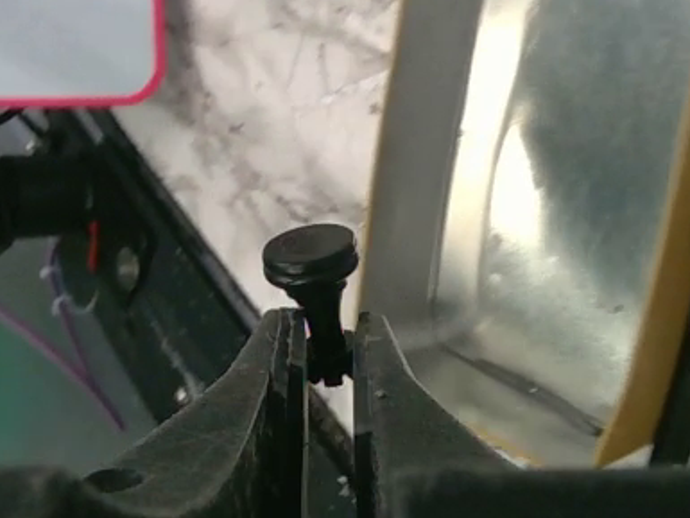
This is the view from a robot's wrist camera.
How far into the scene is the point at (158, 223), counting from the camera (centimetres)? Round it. 53 cm
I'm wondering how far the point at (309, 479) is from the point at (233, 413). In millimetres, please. 333 mm
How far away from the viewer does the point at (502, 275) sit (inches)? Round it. 13 in
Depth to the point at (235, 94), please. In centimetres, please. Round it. 45 cm
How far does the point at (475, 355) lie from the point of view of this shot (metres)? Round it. 0.33 m
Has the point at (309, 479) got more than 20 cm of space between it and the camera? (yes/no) Yes
